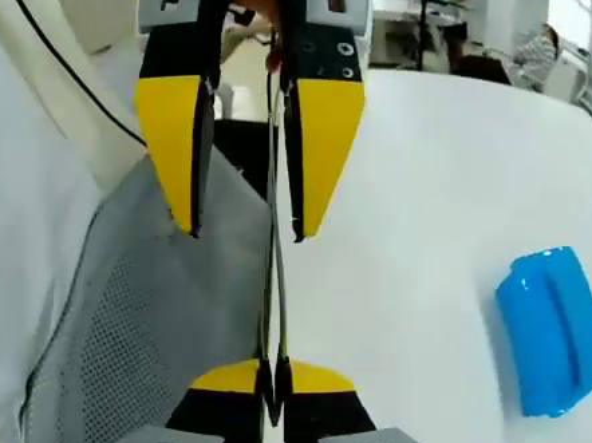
camera range to point (148, 244) - 8.4 inches.
line length point (148, 244) to point (331, 32) - 8.2 inches.
Euclidean point (435, 367)–point (95, 351) - 11.2 inches.
which farther point (214, 352) or point (437, 109) - Point (437, 109).
point (95, 351) camera distance - 5.8 inches.
point (331, 32) depth (from camera) - 2.9 inches.
